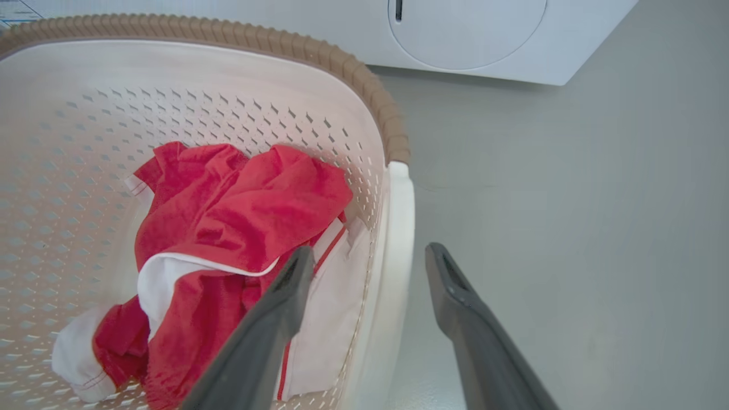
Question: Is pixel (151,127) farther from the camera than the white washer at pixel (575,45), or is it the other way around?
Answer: pixel (151,127)

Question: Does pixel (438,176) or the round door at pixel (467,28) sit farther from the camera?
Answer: pixel (438,176)

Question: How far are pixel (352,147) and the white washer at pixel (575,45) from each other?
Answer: 6.6 inches

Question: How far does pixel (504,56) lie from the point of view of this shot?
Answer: 8.1 inches

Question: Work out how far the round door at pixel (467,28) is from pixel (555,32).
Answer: 2.2 inches

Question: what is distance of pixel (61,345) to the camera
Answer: 5.9 inches

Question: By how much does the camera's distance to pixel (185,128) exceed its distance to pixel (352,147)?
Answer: 1.8 inches

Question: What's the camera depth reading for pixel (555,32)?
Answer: 6.9 inches

